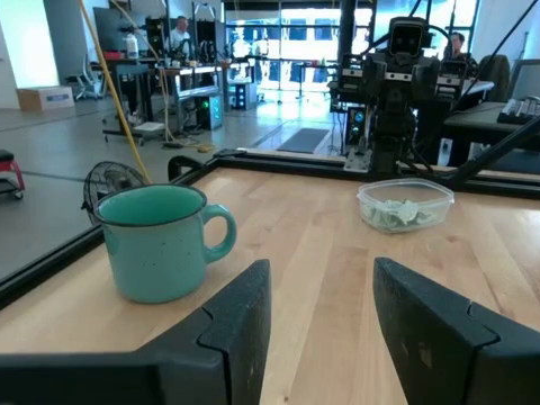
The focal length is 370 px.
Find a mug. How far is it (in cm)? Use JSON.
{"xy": [152, 237], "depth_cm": 33.9}
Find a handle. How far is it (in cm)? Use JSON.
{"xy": [214, 253], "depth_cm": 42.4}
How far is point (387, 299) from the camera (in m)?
0.094
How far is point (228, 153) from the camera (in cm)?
86.4
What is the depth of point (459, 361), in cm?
6.3
